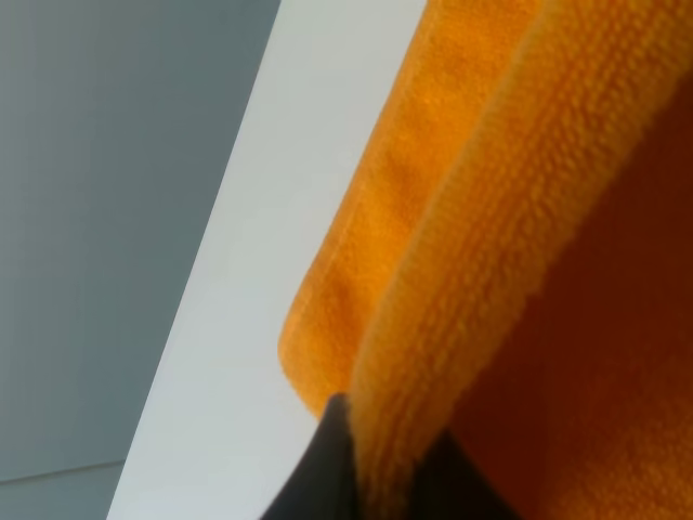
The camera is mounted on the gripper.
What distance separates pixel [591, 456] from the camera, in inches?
4.3 inches
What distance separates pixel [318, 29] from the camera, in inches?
9.5 inches
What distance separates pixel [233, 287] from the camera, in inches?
10.6 inches
